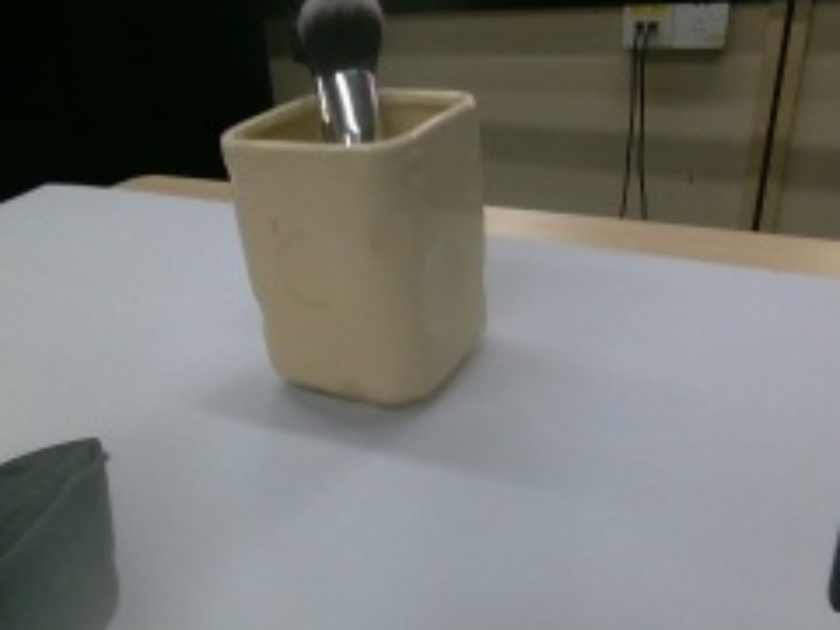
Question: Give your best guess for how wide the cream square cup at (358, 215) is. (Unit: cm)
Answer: 9.4 cm

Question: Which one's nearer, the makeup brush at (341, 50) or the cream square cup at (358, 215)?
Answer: the cream square cup

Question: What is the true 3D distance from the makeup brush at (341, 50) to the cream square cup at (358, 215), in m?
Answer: 0.089 m

